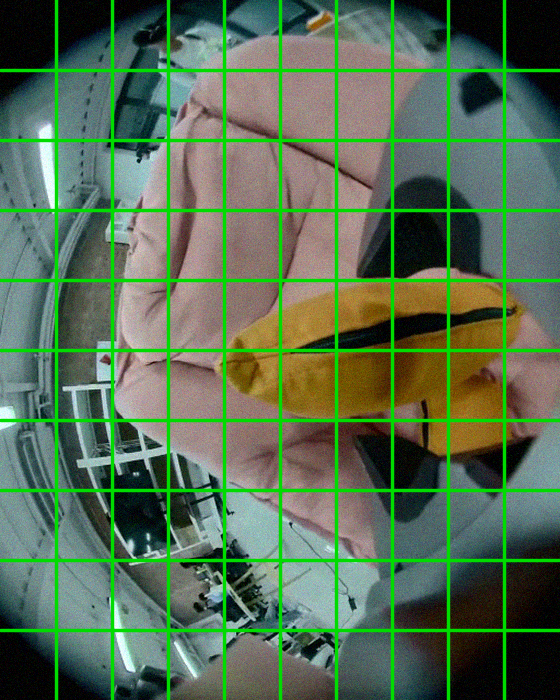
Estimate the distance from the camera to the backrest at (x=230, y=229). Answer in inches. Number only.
5.7
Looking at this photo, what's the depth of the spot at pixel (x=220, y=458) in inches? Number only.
8.6
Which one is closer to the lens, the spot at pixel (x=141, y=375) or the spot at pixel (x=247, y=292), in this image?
spot at pixel (x=247, y=292)
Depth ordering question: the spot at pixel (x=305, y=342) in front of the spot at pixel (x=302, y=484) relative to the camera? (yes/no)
Yes.
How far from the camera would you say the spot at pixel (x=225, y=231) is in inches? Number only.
5.7
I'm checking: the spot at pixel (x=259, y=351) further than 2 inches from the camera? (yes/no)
Yes.
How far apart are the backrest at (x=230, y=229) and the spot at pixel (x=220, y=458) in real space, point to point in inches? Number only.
11.8
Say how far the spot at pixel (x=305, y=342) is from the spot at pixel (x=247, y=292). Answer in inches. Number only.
5.3
